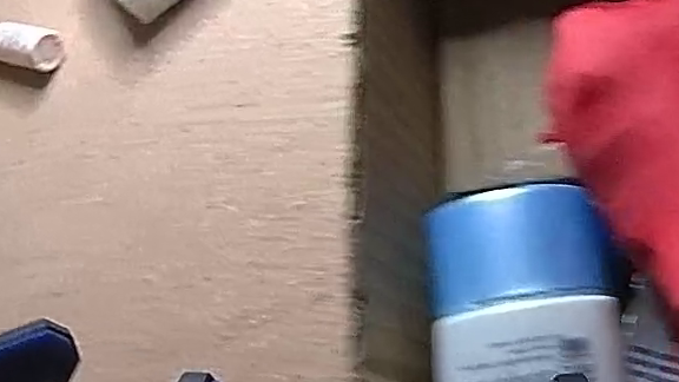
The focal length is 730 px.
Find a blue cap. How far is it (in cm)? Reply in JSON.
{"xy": [536, 238], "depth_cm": 17.2}
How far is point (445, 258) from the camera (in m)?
0.180
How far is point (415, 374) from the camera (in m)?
0.182
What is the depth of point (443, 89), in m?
0.241
